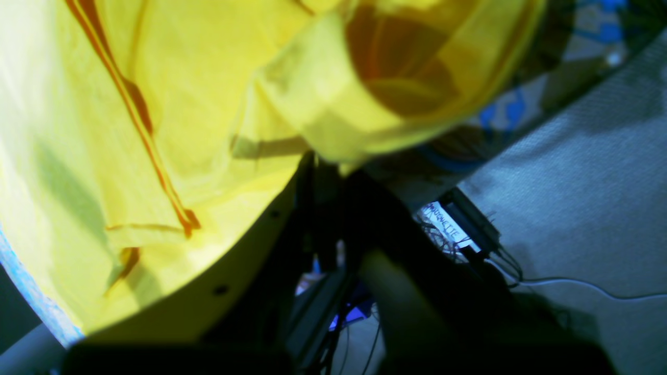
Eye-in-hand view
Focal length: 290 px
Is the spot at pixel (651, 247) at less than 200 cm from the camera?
yes
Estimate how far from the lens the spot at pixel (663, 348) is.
77.7 cm
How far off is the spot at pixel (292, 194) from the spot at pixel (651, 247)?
104.6 cm
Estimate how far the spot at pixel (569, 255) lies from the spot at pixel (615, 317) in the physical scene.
23.5 cm
